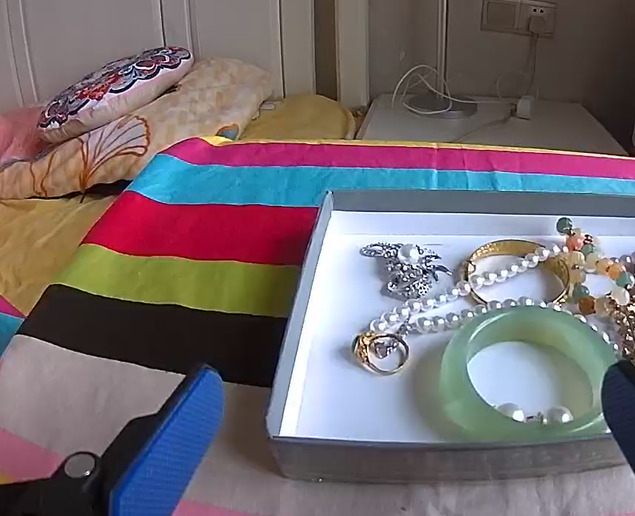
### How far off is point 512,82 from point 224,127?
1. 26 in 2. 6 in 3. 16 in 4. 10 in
1.

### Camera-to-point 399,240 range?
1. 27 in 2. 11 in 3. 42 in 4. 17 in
2.

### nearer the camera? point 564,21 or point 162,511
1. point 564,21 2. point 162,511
2.

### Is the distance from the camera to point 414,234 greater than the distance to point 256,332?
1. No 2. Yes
2.

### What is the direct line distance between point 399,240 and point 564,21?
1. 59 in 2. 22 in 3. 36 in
3.

